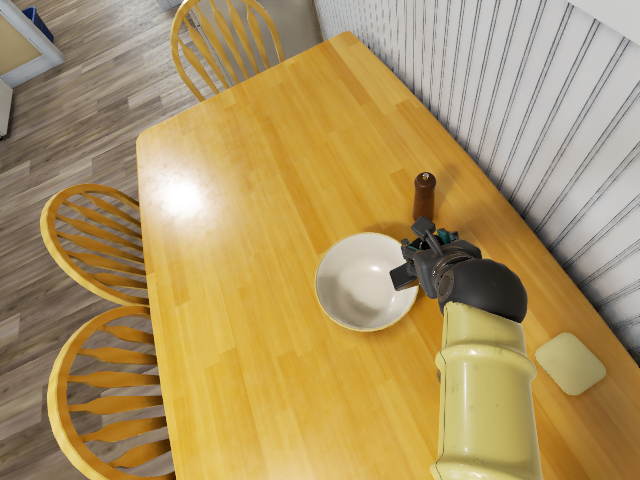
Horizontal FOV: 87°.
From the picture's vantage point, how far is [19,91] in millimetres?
3404

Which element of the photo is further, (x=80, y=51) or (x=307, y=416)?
(x=80, y=51)

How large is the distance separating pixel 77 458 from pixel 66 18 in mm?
5050

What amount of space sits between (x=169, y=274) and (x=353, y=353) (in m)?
0.59

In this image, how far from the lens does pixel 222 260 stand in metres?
0.99

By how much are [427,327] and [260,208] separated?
0.58m

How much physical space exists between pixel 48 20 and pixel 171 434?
5271 millimetres

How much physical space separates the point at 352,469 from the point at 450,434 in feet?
1.72

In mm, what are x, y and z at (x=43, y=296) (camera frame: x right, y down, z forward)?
(-1745, 357, 2138)

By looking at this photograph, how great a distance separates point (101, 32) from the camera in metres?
3.55

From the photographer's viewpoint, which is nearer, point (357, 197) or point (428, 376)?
point (428, 376)

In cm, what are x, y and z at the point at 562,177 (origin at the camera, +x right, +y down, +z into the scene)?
(47.7, -12.3, 66.7)

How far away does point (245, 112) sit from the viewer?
124.8 centimetres

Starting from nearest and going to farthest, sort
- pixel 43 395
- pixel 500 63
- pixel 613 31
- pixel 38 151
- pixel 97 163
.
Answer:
pixel 613 31 → pixel 500 63 → pixel 43 395 → pixel 97 163 → pixel 38 151

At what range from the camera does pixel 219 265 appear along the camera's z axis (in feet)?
3.22

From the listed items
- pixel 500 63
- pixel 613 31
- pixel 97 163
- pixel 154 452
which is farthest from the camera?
pixel 97 163

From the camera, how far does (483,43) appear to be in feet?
2.32

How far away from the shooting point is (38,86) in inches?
132.14

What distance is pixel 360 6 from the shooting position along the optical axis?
4.051 ft

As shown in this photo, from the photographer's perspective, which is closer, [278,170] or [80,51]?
[278,170]

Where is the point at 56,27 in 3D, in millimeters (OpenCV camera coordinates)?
(-3008, -2426, 3867)

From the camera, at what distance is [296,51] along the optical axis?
2050 mm

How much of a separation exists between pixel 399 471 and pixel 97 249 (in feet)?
3.32
